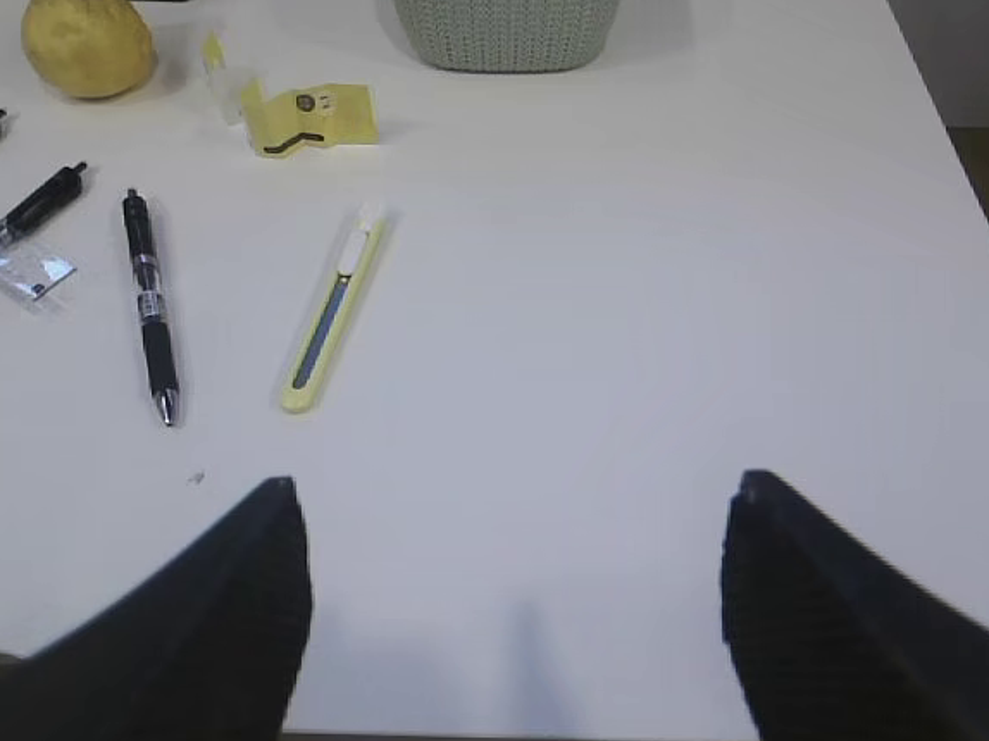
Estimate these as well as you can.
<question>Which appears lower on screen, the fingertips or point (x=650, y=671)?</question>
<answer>point (x=650, y=671)</answer>
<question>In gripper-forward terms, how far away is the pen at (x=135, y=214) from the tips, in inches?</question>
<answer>roughly 12.6 inches</answer>
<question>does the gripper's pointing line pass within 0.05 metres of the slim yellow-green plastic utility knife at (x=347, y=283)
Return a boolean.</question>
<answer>false</answer>
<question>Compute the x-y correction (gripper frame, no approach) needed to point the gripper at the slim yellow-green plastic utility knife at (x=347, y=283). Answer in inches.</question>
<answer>left by 3.0 inches and down by 3.2 inches</answer>
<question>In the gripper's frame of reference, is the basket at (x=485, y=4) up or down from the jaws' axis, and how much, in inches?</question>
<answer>up by 1.5 inches</answer>
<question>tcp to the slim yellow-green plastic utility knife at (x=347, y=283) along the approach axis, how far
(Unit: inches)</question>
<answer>roughly 11.3 inches</answer>
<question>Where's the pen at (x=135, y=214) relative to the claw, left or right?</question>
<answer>left</answer>
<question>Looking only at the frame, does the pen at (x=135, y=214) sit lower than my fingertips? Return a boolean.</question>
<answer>false</answer>
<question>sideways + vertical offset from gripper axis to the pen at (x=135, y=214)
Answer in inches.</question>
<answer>left by 7.3 inches and down by 2.2 inches</answer>
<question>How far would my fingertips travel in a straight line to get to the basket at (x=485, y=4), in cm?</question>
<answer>roughly 41.4 centimetres</answer>
